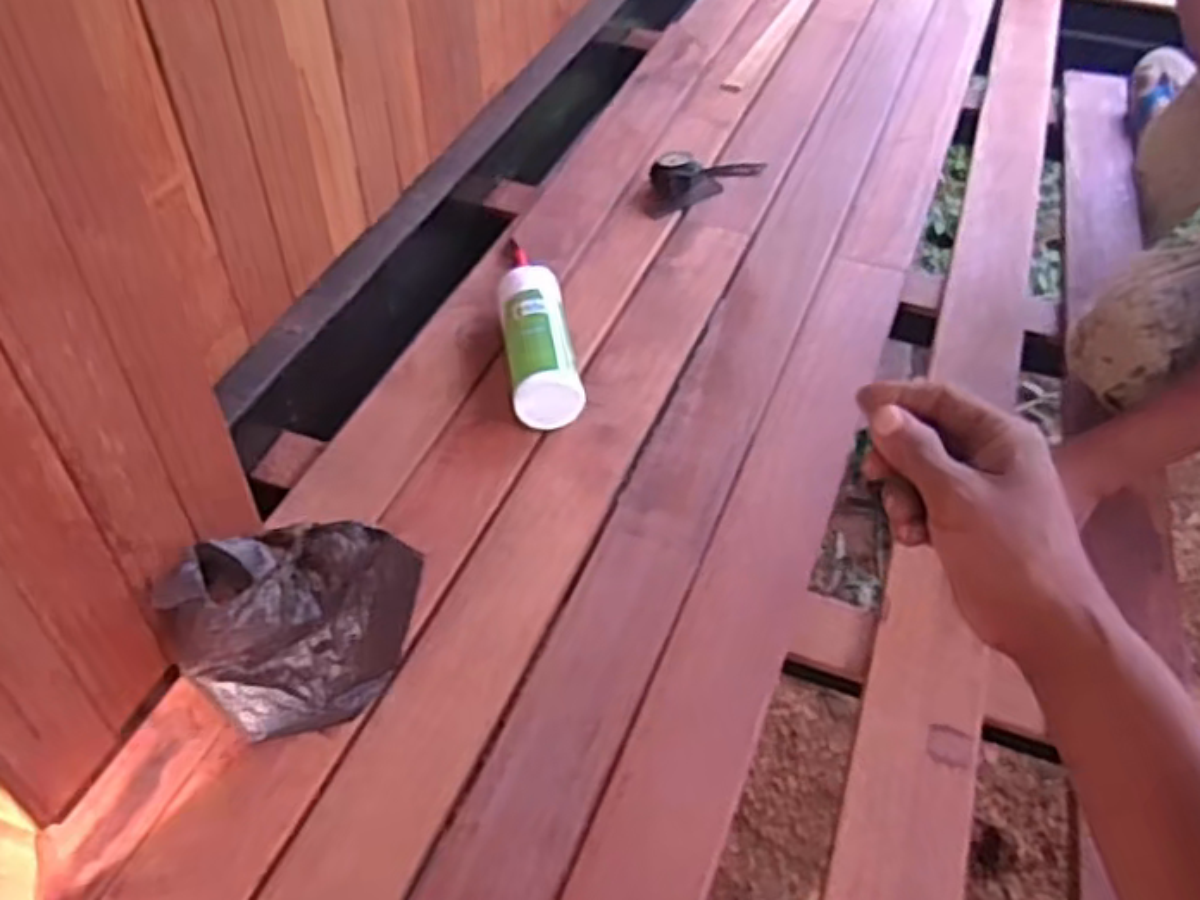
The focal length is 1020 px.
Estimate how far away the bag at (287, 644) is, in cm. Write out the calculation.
Edges: (151, 603), (415, 603)
True span: about 19.7 cm
Apparent span = 415 - 151 = 264 px
Distance = focal length * true span / apparent span = 1020 * 19.7 / 264 = 76.1 cm
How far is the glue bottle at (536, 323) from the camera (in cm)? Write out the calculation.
Edges: (512, 238), (544, 431)
True span: about 20.1 cm
Apparent span = sqrt((544 - 512)^2 + (431 - 238)^2) = 196 px
Distance = focal length * true span / apparent span = 1020 * 20.1 / 196 = 104.6 cm
